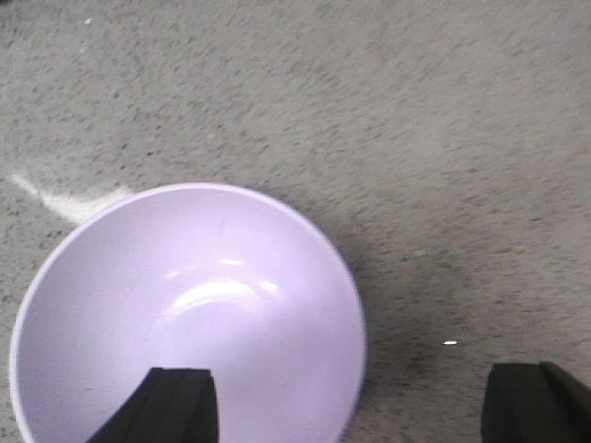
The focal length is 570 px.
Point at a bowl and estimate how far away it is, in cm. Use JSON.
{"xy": [189, 276], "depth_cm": 27.1}
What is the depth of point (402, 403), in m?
0.27
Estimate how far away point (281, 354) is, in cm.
26.5
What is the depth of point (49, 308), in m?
0.23
